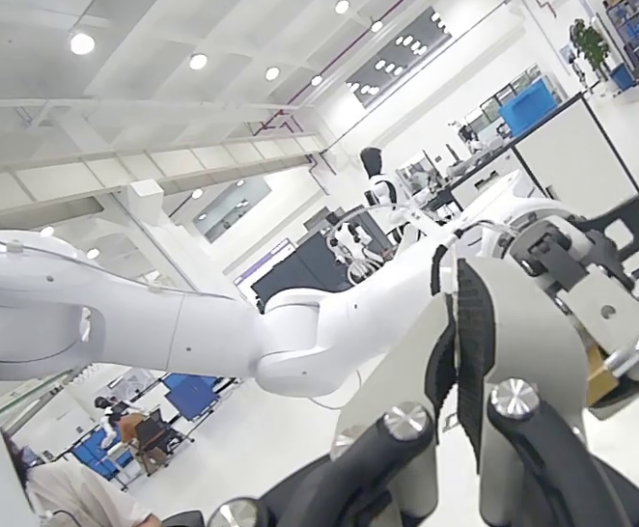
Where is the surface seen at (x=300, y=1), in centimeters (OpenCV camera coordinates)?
(-19.9, -321.4, 594.7)

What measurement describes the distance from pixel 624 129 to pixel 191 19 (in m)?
4.843

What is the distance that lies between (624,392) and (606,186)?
6.331 ft

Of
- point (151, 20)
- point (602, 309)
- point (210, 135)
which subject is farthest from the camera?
point (210, 135)

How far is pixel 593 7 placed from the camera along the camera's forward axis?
17.103ft

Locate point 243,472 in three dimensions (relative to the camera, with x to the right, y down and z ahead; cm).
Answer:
(-60.0, 169.4, 384.7)

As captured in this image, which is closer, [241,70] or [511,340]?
[511,340]

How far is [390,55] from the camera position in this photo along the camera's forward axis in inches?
259.55

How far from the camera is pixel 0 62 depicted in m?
4.500

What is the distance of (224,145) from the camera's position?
282.01 inches

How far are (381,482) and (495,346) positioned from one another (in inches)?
1.39

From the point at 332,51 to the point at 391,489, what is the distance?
7466mm

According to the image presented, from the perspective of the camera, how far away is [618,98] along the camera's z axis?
5.743m

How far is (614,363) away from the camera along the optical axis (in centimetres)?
18.9

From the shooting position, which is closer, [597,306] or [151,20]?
[597,306]

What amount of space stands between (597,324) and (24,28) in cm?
521.8

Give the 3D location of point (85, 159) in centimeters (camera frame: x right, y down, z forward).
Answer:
(-268.6, -121.2, 614.1)

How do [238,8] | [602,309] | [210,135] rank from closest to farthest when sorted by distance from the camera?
[602,309]
[238,8]
[210,135]

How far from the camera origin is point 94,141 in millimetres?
6053

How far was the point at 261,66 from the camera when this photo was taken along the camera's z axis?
262.60 inches

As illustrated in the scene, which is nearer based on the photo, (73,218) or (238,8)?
(238,8)

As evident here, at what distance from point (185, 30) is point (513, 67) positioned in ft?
13.263

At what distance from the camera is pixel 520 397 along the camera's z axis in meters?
0.079
